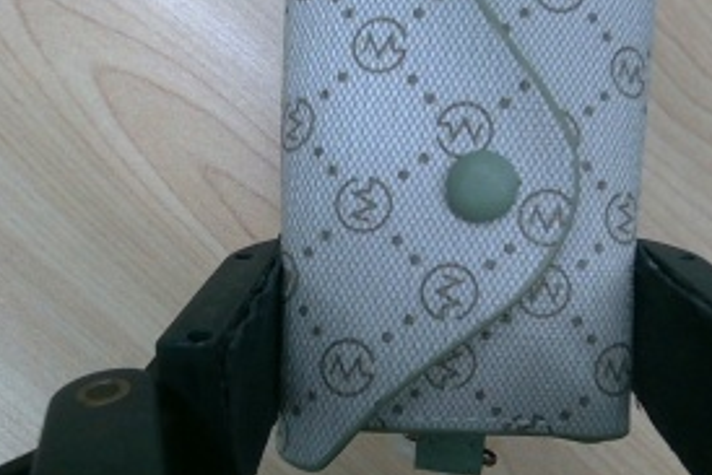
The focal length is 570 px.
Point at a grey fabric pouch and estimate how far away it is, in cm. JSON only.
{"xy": [461, 188], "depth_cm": 8.3}
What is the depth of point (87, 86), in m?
0.151
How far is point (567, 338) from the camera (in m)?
0.087
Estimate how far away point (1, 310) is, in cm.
14.5
